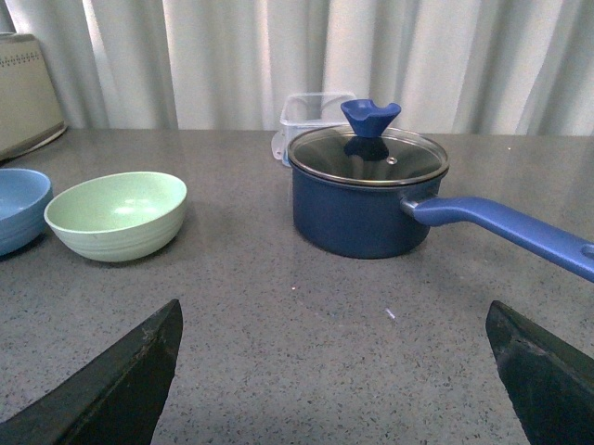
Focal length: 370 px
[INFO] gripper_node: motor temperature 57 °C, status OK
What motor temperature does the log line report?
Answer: 57 °C
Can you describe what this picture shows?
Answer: A dark blue pot with a lid and a long blue handle sits near a pale green bowl, a partly visible blue bowl and a clear plastic container, with two dark gripper fingers in the foreground.
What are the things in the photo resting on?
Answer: They are on a flat grey-brown surface with small speckles.
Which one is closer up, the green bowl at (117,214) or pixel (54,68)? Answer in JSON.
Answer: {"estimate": "green bowl at (117,214)"}
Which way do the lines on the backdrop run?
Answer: Vertically, up and down
